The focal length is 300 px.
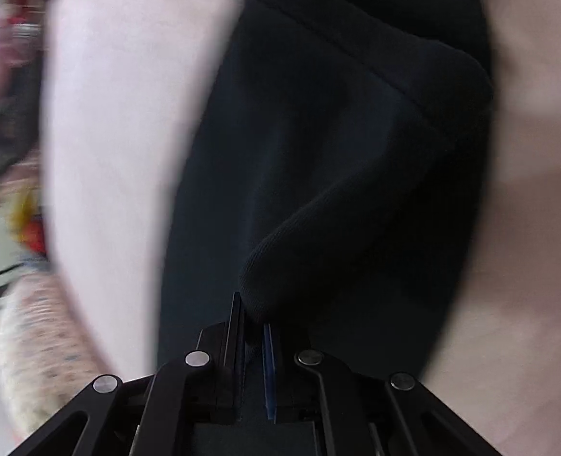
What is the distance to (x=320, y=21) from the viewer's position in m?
0.103

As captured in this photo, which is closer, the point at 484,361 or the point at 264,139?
the point at 484,361

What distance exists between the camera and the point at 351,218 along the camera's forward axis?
10.1 cm

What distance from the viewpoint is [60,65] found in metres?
0.519

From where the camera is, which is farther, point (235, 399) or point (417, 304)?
point (417, 304)

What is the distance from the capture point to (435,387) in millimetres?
106

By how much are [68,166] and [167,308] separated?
0.479 m

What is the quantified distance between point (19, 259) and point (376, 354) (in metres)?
2.273

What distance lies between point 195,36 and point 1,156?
1.359 metres

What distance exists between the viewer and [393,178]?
3.71 inches

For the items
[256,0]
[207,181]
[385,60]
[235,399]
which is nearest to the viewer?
[235,399]

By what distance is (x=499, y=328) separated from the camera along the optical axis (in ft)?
0.284

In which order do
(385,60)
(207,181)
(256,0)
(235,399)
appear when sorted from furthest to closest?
(207,181)
(256,0)
(385,60)
(235,399)

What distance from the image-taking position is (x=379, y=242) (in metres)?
0.114

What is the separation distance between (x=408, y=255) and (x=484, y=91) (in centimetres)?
6.7

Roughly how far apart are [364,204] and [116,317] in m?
0.472

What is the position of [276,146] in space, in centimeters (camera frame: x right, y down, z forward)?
(-0.2, -3.7, 13.3)

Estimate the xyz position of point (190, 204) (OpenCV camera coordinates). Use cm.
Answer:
(-6.1, -1.6, 19.9)

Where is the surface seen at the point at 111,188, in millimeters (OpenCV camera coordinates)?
(-209, -50, 327)

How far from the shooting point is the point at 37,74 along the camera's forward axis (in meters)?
0.858

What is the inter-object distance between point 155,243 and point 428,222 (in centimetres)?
23.1

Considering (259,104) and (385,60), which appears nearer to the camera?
(385,60)

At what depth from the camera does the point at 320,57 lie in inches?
4.33
